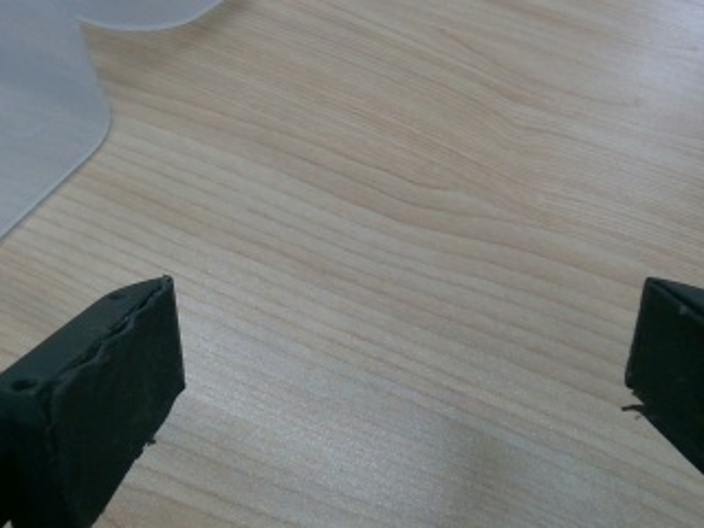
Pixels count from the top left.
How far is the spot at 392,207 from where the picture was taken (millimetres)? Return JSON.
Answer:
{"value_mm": 166}
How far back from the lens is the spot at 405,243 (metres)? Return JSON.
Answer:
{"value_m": 0.159}
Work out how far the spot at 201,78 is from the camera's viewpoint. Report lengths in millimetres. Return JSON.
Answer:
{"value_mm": 193}
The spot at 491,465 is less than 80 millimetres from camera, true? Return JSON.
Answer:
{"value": false}
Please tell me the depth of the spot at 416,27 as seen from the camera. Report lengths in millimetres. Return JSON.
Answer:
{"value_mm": 227}
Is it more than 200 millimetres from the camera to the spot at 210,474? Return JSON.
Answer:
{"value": false}
